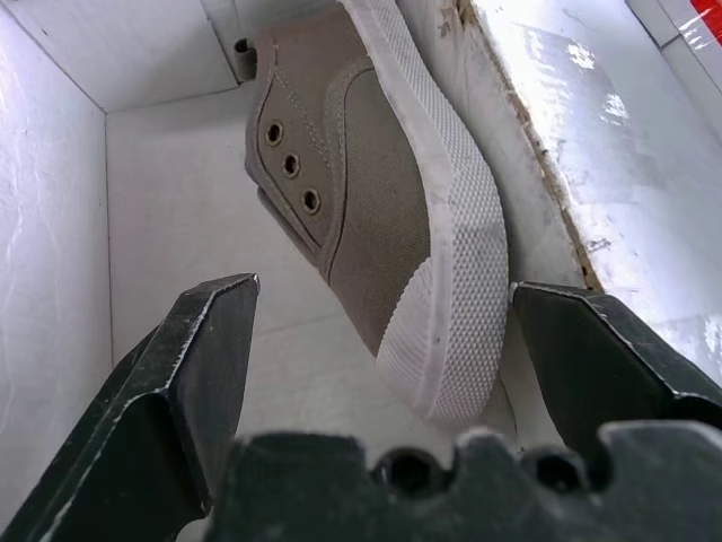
The distance separating the shoe at (x=384, y=226) and point (x=340, y=194) is roughly 1.8 cm.
The distance separating point (x=185, y=513) and point (x=501, y=217) is roughly 8.2 cm.
The distance separating point (x=613, y=186) and point (x=426, y=165) is roughly 4.7 cm.
The distance separating point (x=219, y=316) and point (x=535, y=338) is roughly 6.1 cm.
